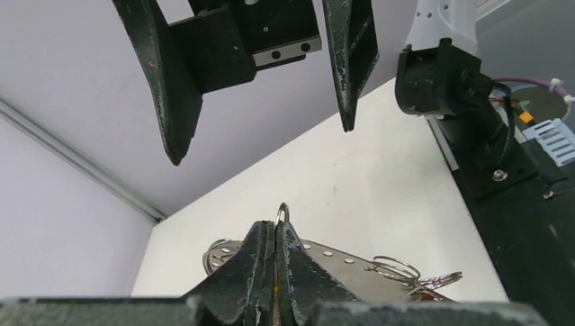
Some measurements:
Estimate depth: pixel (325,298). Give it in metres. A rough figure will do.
0.08
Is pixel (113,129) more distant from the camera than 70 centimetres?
Yep
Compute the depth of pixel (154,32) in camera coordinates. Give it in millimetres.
215
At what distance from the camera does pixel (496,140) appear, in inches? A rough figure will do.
19
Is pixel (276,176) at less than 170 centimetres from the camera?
Yep
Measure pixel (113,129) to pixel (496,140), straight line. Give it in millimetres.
755
